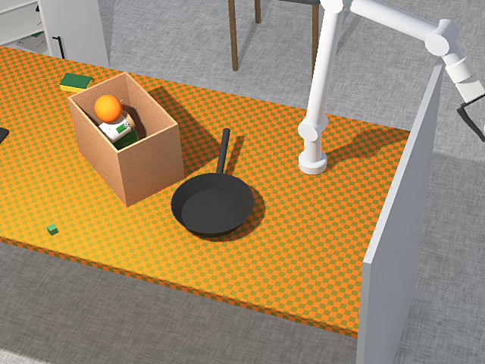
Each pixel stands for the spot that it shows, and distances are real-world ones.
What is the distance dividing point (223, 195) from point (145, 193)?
0.746 feet

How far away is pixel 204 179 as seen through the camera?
113.87 inches

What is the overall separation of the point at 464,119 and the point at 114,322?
1629mm

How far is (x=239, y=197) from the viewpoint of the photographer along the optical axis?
2.872 m

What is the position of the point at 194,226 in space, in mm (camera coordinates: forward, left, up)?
(2800, 138, -127)

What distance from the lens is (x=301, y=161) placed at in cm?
292.4

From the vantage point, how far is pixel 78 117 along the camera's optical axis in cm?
288.9

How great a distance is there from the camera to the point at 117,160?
2.744 metres

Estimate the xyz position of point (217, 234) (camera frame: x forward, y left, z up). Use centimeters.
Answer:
(274.4, 7.1, -14.8)

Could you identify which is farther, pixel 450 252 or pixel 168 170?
pixel 450 252

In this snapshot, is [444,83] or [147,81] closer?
[147,81]

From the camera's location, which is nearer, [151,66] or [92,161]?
[92,161]

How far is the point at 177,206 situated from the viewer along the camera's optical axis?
2834 mm

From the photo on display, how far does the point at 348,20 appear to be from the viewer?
4.800 meters

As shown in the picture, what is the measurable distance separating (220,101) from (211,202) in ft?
1.498

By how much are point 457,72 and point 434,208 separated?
4.964ft

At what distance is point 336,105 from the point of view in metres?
4.359
